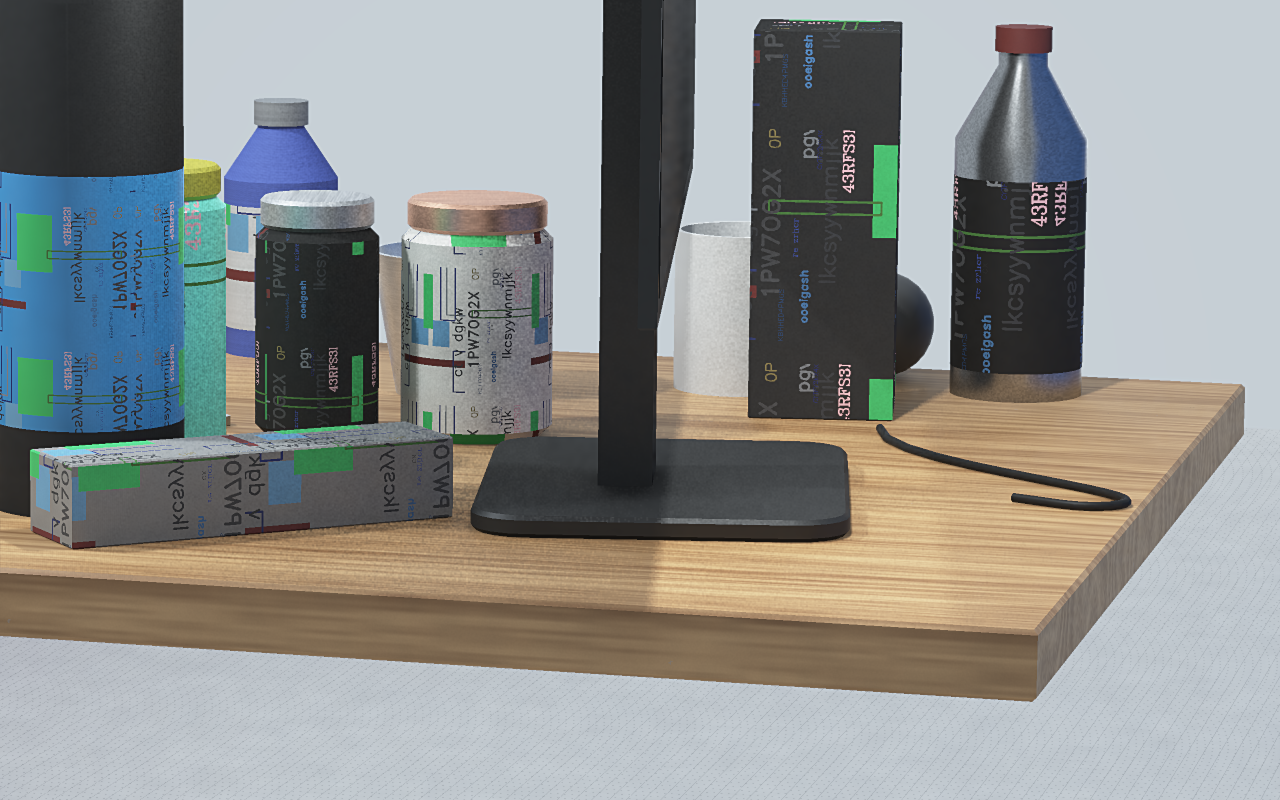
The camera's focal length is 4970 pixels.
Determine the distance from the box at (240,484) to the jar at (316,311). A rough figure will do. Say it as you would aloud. twenty-five centimetres
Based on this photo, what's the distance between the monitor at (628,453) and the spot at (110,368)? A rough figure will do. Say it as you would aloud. twenty-four centimetres
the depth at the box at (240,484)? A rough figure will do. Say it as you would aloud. two hundred twenty centimetres
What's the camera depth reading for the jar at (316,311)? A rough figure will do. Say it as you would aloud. two hundred forty-three centimetres
